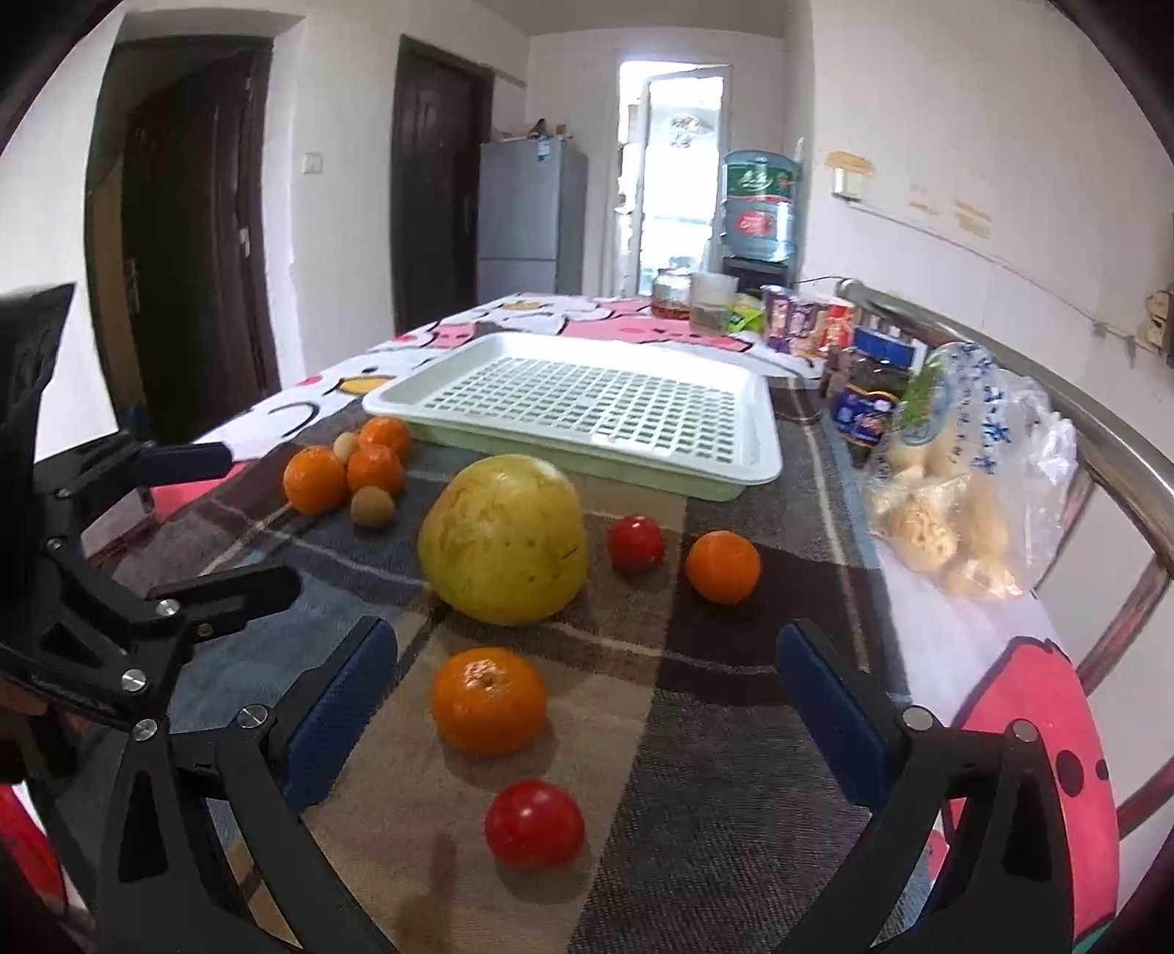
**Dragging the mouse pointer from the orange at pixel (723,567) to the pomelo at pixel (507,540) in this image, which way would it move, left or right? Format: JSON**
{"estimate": "left"}

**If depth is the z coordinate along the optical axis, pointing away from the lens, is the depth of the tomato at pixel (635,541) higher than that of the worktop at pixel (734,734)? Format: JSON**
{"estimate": "yes"}

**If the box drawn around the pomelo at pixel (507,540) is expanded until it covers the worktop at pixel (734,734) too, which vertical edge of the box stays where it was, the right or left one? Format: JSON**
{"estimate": "left"}

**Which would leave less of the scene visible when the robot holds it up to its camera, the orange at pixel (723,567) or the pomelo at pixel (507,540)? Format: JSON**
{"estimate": "the pomelo"}

